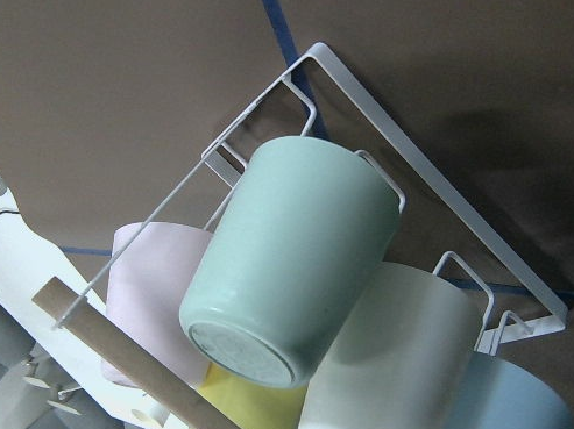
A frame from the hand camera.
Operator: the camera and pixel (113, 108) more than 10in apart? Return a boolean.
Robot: True
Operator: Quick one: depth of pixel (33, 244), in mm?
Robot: 963mm
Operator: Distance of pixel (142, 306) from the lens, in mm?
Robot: 292mm
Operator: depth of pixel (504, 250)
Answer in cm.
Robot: 31.6cm
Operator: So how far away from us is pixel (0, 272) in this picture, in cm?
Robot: 114.5cm
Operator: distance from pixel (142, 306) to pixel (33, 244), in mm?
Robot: 765mm
